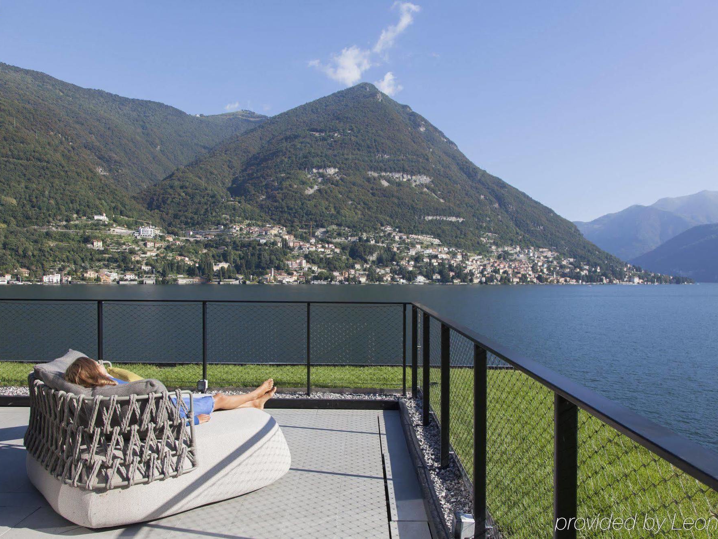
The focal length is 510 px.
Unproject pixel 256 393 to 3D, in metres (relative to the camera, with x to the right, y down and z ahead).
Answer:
(-0.75, 0.92, 3.79)

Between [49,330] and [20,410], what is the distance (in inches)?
908

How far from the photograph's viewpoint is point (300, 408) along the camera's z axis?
16.1 feet

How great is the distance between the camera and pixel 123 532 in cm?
251

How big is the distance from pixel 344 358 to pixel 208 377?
397 inches

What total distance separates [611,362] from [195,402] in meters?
23.3

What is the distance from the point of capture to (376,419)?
179 inches

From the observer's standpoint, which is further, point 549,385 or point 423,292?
point 423,292

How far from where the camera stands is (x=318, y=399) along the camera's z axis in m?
4.86

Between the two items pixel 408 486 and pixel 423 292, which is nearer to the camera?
pixel 408 486

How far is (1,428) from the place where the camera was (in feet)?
13.6

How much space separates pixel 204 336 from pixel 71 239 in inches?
2932

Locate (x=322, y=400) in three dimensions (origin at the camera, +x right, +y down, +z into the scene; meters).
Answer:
(-0.34, 1.23, 4.85)

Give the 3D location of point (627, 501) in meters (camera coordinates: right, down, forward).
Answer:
(0.91, 0.78, 1.71)

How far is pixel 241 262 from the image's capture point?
78603 mm

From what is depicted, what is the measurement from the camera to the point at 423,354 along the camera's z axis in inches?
178

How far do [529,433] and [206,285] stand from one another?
6921cm

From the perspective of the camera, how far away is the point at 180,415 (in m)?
2.56

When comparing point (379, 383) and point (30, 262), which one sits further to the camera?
point (30, 262)

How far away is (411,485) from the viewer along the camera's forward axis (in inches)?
123

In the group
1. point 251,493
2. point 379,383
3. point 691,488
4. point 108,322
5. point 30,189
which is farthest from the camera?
point 30,189

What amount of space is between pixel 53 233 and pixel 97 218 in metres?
11.2

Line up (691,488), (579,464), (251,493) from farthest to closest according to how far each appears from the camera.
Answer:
(691,488)
(251,493)
(579,464)
